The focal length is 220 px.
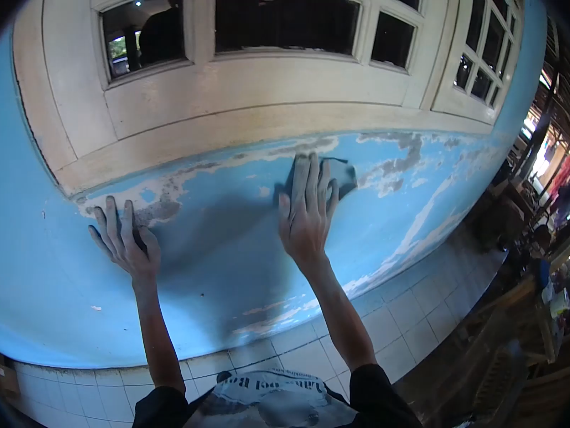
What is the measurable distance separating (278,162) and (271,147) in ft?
0.096

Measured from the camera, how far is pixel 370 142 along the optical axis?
1.088 ft

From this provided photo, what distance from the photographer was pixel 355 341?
32.9 centimetres

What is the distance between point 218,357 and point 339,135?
1.481m

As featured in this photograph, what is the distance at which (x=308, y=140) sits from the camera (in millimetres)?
286

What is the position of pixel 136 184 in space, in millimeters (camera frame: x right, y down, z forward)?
(-180, -36, 221)

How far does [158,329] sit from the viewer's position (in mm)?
309

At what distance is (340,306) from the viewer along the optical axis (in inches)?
13.35

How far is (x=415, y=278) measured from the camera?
1654 millimetres

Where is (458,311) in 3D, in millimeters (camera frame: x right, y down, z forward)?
(1644, 906, 1425)

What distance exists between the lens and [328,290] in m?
0.345

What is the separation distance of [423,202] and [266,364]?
4.105 feet

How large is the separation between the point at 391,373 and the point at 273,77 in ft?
5.388

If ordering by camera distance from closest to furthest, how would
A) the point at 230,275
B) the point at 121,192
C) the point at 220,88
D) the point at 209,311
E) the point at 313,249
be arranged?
the point at 220,88 < the point at 121,192 < the point at 313,249 < the point at 230,275 < the point at 209,311

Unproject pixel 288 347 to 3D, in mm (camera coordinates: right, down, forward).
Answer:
(25, 885, 1270)

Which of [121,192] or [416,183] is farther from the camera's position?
[416,183]

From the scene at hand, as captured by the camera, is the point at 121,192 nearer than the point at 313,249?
Yes

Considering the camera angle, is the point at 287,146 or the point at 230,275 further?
the point at 230,275

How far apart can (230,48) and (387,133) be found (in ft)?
0.929

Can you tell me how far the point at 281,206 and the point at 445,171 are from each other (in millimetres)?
589

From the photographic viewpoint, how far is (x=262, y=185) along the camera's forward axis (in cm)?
31.5

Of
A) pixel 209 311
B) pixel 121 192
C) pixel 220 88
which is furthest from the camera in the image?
pixel 209 311

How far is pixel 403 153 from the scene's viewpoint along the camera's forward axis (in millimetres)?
394
